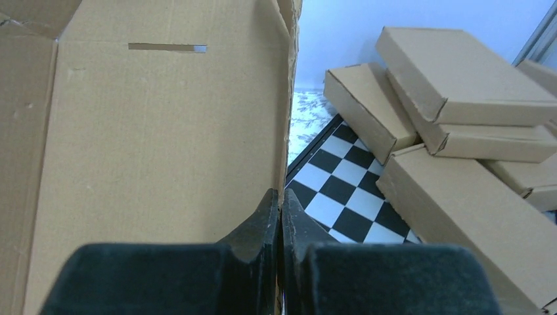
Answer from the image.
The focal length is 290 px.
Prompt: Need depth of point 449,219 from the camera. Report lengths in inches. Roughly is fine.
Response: I'd estimate 10 inches.

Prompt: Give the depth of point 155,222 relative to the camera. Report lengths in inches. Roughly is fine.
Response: 7 inches, roughly.

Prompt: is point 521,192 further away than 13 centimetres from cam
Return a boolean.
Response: True

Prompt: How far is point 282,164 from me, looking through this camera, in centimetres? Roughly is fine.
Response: Roughly 16 centimetres from the viewpoint.

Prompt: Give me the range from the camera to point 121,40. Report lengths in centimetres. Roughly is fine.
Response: I'd estimate 19 centimetres.

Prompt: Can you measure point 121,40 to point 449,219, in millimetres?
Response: My estimate is 306 millimetres.

